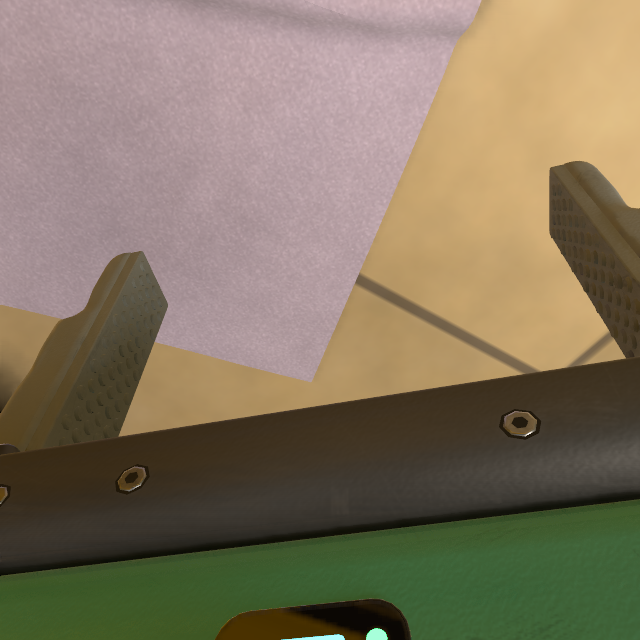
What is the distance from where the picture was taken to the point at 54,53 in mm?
312

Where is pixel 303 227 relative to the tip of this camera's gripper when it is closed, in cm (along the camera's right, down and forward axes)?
(-1.7, -3.7, 21.0)

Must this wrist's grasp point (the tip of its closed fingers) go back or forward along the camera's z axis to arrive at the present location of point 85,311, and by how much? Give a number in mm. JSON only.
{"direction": "back", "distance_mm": 20}

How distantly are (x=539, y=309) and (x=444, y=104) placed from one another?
16.6 centimetres

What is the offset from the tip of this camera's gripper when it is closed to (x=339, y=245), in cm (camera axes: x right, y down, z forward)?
(0.6, -2.7, 21.8)

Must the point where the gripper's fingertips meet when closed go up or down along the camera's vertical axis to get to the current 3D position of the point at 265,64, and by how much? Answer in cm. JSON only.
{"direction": "up", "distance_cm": 11.5}

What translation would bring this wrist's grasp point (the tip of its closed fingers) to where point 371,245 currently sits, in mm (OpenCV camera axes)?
(27, -27, 219)

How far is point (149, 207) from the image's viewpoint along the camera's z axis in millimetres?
366

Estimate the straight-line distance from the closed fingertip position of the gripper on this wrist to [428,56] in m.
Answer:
0.196

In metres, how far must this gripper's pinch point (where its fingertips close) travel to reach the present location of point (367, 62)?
0.190

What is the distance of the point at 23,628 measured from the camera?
63mm

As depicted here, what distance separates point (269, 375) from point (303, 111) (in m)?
0.205

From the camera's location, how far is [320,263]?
15.35 inches

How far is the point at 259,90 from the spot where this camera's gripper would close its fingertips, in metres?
0.194

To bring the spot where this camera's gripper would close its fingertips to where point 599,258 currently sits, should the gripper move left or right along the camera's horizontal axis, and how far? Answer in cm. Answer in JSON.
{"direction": "right", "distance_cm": 5.2}

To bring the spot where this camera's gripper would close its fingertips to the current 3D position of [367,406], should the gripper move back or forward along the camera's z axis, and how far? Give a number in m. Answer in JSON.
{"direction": "back", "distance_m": 0.085}

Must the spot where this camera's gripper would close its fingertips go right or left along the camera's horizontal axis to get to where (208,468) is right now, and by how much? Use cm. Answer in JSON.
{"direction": "left", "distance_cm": 2.1}

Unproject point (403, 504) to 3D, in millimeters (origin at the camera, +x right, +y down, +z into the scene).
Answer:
(9, 21, 65)

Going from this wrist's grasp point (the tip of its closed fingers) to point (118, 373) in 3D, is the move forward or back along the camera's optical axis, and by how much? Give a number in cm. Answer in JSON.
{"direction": "back", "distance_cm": 2.3}
